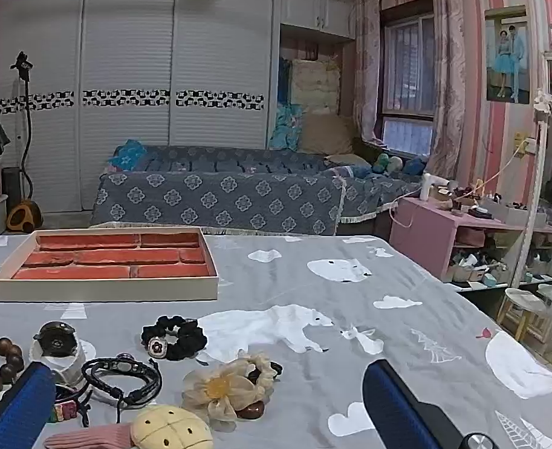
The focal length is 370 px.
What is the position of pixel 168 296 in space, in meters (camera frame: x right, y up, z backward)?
(-0.146, -0.098, -0.490)

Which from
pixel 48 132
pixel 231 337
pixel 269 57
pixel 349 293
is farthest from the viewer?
pixel 269 57

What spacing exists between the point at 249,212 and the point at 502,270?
5.577 ft

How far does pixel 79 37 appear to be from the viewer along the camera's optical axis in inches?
120.70

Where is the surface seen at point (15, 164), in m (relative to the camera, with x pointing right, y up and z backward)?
(-2.635, 0.696, -3.143)

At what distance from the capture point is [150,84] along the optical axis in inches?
136.16

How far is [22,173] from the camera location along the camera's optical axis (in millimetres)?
2943

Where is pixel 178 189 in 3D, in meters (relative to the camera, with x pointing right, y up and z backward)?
(-0.479, 0.179, -1.801)

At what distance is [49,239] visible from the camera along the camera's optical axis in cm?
63.3

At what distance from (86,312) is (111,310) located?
0.115ft

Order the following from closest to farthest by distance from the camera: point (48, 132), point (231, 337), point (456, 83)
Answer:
point (231, 337) → point (456, 83) → point (48, 132)

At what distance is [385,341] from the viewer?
0.434 metres

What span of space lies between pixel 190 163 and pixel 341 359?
3083 millimetres

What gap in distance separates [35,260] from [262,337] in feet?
1.436

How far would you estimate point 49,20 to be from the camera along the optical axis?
9.488 ft

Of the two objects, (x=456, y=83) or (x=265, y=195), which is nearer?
(x=265, y=195)

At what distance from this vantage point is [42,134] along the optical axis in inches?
126.03

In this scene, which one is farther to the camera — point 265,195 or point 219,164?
point 219,164

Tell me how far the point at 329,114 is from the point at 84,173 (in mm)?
2756

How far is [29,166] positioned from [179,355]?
12.495 ft

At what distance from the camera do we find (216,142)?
383.2 centimetres

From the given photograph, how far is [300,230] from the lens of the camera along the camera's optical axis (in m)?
2.073
